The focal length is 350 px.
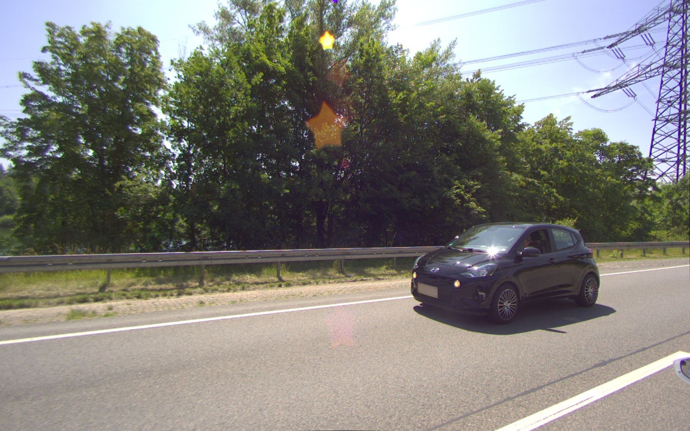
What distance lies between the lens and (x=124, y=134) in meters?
13.6

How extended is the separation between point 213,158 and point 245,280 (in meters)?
7.31

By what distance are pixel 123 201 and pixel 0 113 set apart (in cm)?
555

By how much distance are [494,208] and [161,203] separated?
16.1m

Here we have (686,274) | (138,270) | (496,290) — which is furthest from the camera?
(686,274)

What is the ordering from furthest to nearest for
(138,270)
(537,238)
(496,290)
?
(138,270)
(537,238)
(496,290)

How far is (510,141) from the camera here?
2511 centimetres

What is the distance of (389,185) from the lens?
15577 millimetres

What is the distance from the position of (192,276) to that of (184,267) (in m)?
1.62

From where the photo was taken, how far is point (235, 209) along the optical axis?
1363 cm

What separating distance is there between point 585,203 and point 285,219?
70.5 feet

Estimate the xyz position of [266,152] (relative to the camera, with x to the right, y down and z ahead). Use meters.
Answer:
(-3.36, -2.61, 14.63)

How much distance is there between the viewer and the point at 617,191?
28493mm

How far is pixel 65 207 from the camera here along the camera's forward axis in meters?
12.1

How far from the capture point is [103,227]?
11.8 m

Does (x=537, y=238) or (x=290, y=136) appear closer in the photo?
(x=537, y=238)

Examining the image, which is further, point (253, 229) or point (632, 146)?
point (632, 146)

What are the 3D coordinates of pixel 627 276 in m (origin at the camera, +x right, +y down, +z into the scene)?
(7.73, 1.56, 9.78)

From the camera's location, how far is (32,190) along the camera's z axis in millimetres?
11861

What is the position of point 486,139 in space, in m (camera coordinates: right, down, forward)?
(7.46, -4.09, 19.08)

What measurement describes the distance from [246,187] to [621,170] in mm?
30105

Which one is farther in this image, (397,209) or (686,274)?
(397,209)

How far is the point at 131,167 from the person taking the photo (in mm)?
13523
